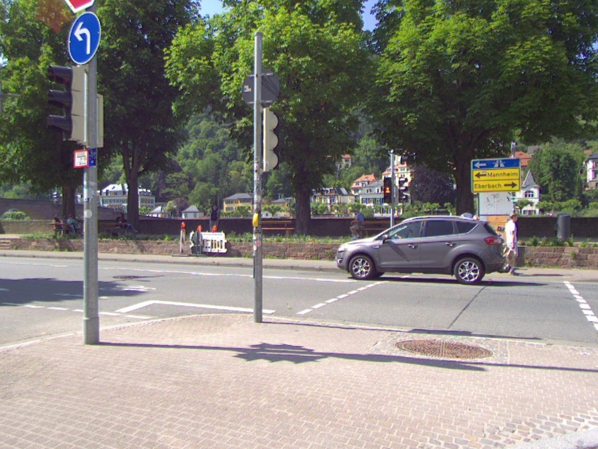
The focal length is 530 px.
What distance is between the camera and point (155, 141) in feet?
102

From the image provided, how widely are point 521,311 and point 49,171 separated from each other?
30.7m

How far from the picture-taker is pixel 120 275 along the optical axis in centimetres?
1386

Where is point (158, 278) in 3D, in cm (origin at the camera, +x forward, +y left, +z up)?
(1316, 362, -133)

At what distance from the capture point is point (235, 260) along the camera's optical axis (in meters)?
19.5

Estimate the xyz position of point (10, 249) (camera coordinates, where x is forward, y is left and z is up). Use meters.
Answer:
(24.07, 14.01, -1.21)

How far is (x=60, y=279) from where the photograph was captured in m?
12.7

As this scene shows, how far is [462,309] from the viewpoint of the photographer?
29.7 ft

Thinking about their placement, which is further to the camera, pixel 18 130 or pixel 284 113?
pixel 18 130

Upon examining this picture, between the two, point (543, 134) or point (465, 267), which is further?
point (543, 134)

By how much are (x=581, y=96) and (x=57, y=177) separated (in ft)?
90.2

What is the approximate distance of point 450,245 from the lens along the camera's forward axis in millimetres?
13977

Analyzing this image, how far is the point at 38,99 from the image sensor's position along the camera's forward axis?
27.3 metres

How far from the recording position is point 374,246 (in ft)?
48.0

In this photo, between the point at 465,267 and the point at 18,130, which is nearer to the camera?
the point at 465,267

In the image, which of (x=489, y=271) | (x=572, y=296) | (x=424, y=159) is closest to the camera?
(x=572, y=296)

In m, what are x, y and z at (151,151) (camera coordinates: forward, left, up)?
(31.85, 9.21, 4.36)

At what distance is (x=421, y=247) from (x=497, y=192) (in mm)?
6558

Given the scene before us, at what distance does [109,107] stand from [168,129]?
23.3ft

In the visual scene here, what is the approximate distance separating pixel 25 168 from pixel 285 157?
16580 millimetres

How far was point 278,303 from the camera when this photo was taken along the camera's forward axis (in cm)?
954

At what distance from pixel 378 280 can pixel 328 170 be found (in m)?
15.8

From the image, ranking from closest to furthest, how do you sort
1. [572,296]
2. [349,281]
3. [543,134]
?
[572,296] → [349,281] → [543,134]
